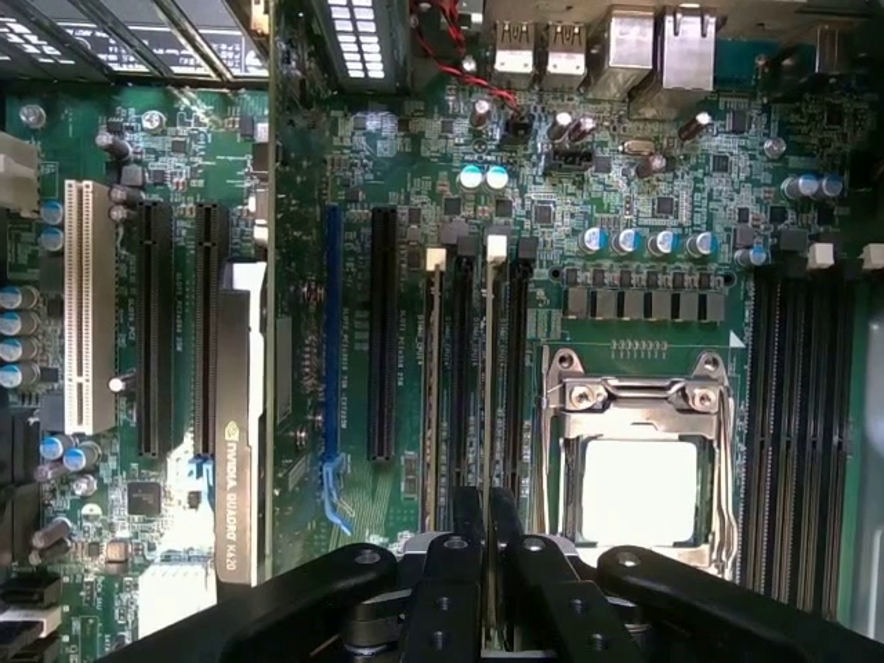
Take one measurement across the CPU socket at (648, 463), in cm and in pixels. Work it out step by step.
Physical size ≈ 6.5 cm
Opposite edges: (561, 463), (734, 463)
Size in pixels = 734 − 561 = 173 px
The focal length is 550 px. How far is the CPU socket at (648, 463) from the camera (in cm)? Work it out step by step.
Distance = focal length × physical size / size in pixels = 550 × 6.5 / 173 = 20.7 cm
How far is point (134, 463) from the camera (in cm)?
19.8
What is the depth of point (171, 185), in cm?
19.5
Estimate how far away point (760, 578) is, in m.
0.208
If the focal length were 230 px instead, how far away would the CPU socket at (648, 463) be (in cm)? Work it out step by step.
Distance = focal length × physical size / size in pixels = 230 × 6.5 / 173 = 8.6 cm
